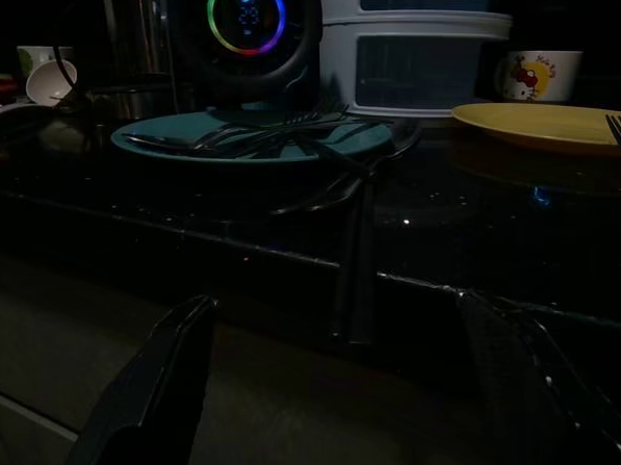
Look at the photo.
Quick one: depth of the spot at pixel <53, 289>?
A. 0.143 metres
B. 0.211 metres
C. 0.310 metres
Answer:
C. 0.310 metres
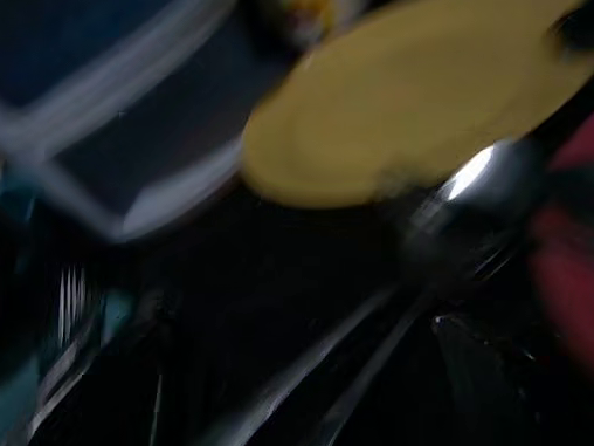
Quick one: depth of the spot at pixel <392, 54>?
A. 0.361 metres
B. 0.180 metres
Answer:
A. 0.361 metres
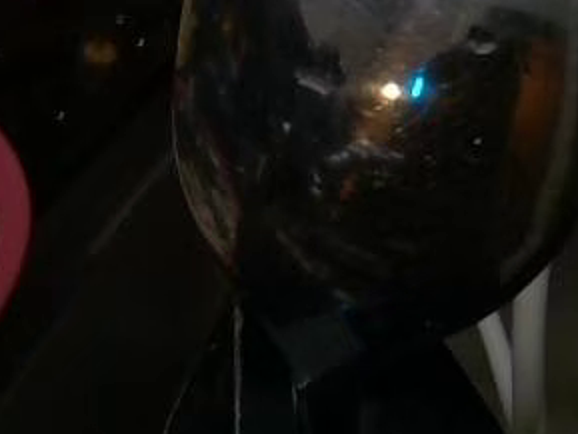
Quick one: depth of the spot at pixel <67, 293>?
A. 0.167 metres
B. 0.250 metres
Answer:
B. 0.250 metres
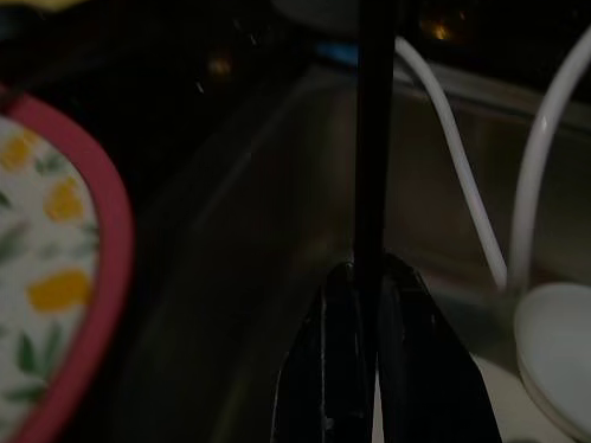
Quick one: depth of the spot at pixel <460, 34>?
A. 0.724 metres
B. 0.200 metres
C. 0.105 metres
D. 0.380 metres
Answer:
D. 0.380 metres
